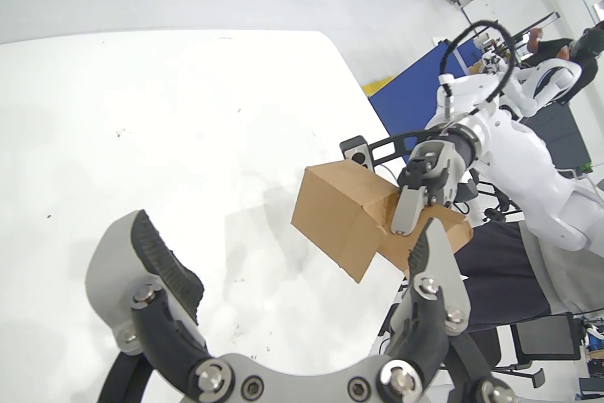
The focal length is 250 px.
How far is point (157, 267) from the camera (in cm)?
8.7
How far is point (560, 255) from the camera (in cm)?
62.5
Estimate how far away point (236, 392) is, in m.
0.057
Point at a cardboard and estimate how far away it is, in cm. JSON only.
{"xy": [345, 208], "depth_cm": 24.7}
